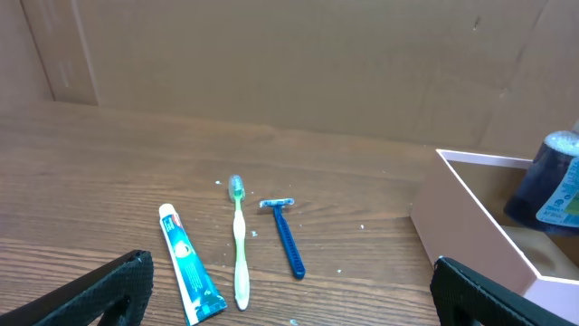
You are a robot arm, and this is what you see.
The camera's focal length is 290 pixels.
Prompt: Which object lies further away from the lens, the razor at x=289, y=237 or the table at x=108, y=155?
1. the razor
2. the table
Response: 2. the table

